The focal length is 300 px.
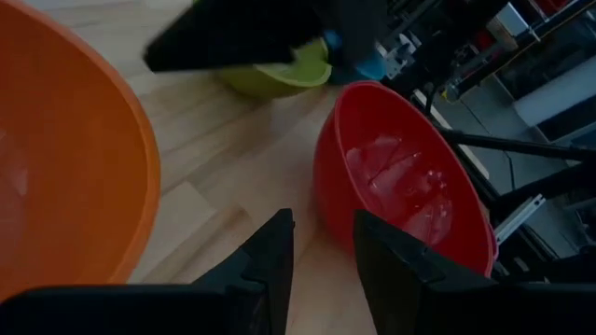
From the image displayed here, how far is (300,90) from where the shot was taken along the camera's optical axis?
362 millimetres

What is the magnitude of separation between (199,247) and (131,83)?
0.576ft

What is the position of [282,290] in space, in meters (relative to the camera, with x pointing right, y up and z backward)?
(-0.004, -0.032, -0.079)

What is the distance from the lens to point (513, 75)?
165.83 inches

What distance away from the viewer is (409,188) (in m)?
0.41

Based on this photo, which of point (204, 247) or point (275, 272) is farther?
point (204, 247)

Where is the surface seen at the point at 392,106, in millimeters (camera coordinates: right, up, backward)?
(121, 78, -389)

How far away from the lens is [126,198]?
176 millimetres

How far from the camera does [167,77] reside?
32.7 cm

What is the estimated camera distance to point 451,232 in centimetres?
36.6

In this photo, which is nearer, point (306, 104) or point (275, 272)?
point (275, 272)

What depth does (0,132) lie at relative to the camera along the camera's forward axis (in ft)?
0.68

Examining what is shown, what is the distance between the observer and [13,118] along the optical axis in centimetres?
20.5

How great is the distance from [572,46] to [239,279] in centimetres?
530.0

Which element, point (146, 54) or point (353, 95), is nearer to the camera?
point (146, 54)

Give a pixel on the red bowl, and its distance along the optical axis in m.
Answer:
(400, 182), 0.410 m

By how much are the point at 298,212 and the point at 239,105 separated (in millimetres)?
147

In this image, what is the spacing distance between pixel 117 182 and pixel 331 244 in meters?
0.24
